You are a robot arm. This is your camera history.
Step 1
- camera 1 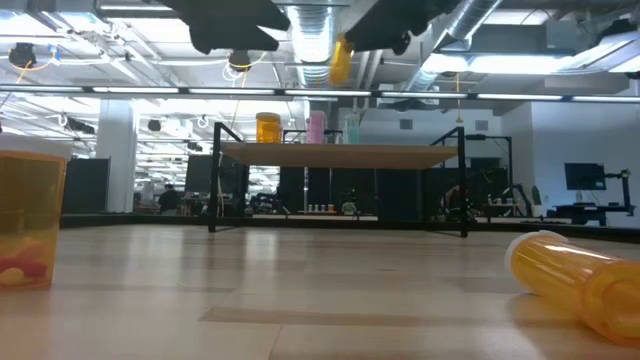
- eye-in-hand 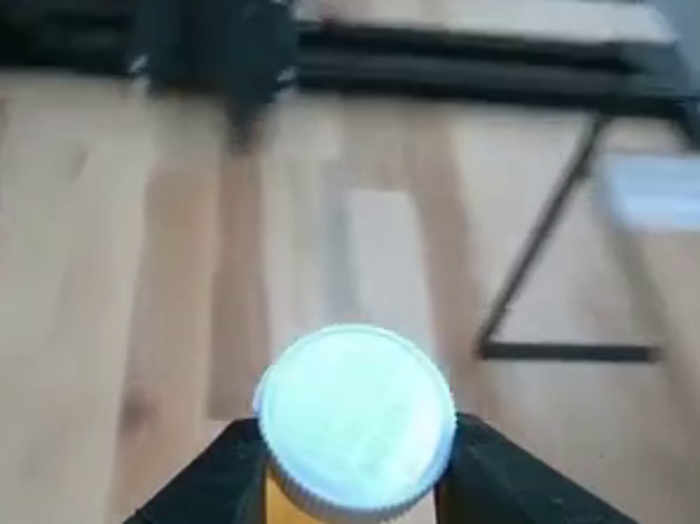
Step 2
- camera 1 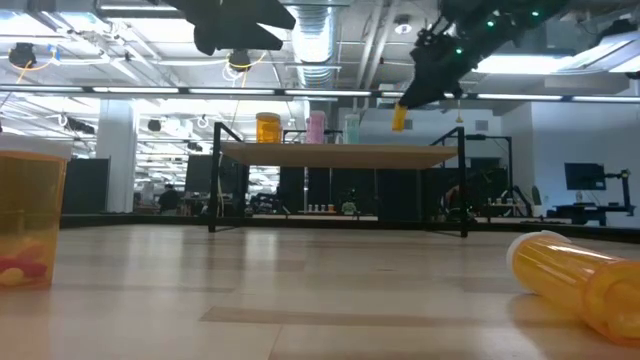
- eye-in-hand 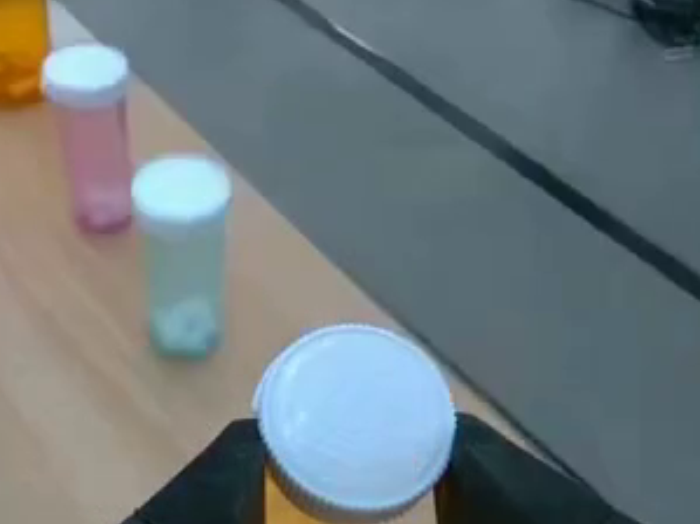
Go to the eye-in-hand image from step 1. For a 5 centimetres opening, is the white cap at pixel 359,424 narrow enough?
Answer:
yep
